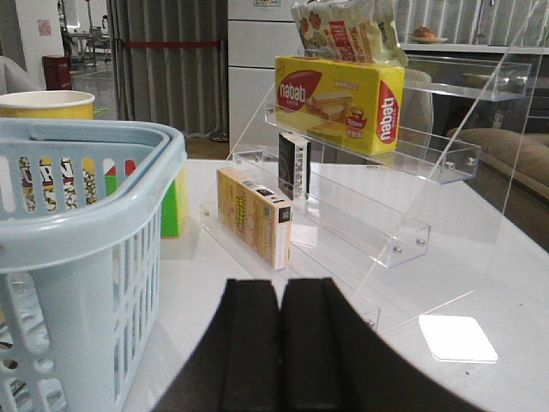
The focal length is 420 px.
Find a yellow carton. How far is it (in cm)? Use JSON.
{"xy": [341, 102], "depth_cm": 47.6}
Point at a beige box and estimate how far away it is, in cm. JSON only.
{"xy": [254, 212], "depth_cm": 51.0}
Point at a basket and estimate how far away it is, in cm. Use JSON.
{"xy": [81, 248], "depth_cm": 19.8}
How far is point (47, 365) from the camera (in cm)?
24.4
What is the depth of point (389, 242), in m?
0.37
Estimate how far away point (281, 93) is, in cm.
57.6
